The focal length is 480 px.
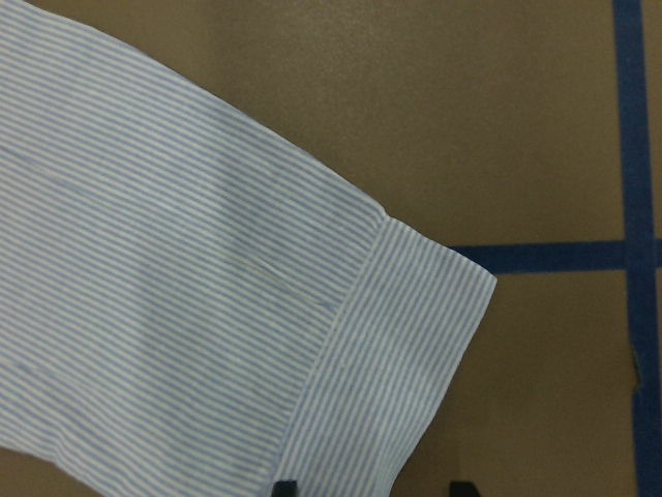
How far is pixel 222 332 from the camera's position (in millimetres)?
159

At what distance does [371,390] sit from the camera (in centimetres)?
15.5

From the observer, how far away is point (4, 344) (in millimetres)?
163

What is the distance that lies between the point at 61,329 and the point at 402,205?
12.4cm

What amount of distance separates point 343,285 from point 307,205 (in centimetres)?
3.0

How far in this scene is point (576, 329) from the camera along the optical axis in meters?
0.16

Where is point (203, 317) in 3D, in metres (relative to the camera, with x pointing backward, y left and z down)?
(-0.161, 0.043, 0.024)

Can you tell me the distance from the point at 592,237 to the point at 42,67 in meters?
0.20

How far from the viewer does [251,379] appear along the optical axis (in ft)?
0.51

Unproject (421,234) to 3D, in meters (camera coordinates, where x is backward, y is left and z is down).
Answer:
(-0.162, -0.030, -0.004)

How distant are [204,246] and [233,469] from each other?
0.07m

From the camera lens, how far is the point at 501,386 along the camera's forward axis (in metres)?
0.16

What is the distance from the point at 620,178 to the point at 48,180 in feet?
0.65

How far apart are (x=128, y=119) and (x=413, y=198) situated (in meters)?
0.10

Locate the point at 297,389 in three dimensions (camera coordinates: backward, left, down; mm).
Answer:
(-155, 11, 46)

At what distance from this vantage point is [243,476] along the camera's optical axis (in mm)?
150

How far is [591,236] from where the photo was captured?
160 mm

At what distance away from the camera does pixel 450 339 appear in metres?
0.16
